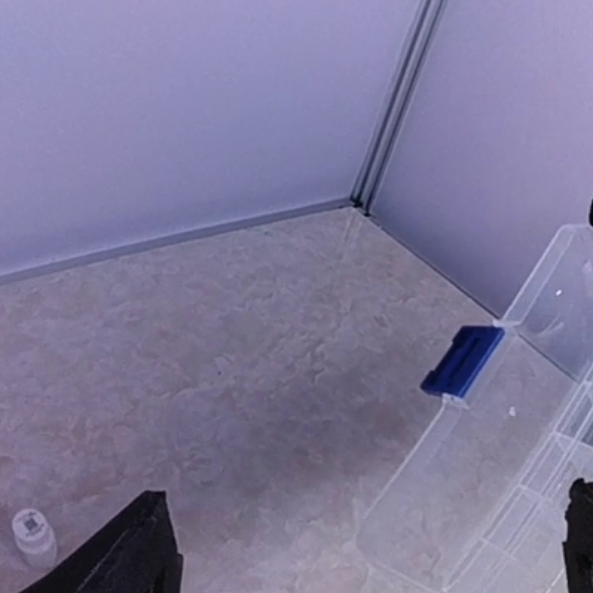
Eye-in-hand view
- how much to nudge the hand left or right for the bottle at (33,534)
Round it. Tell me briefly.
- Should be 22 cm left.
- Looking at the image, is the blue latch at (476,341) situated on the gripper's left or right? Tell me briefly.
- Right.
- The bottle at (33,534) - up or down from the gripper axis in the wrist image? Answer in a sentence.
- Move down in the image.
